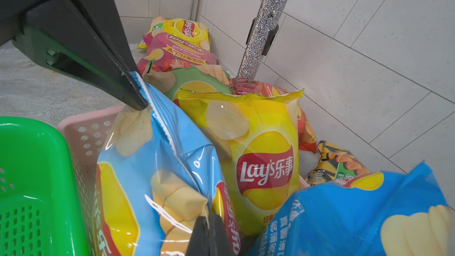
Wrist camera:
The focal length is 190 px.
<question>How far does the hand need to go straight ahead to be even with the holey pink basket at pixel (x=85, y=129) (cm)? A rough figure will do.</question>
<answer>around 15 centimetres</answer>
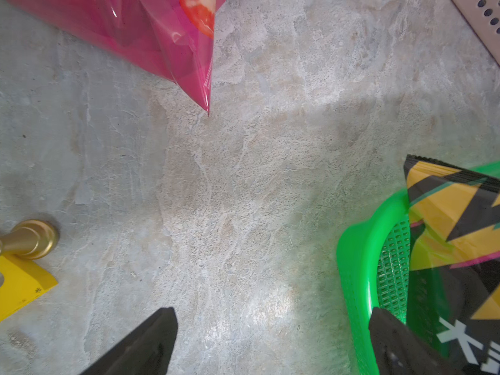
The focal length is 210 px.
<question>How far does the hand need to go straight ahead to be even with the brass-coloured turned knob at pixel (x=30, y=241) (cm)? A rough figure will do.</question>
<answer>around 7 centimetres</answer>
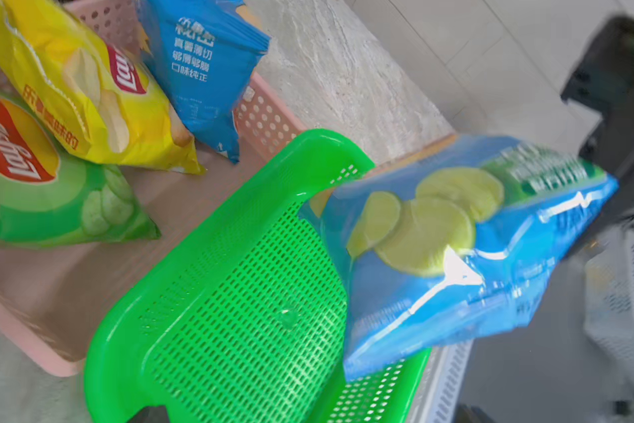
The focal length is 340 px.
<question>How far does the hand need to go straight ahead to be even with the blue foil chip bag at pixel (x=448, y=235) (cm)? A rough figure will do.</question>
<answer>around 6 centimetres</answer>
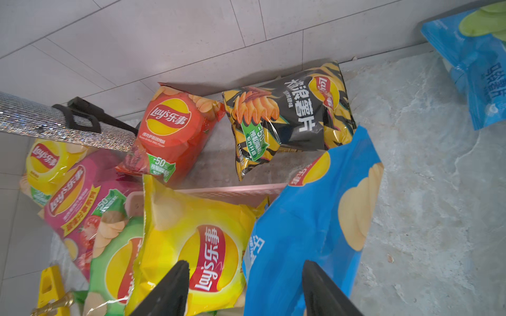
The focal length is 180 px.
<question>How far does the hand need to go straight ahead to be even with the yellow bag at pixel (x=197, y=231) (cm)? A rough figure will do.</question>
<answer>around 9 centimetres</answer>
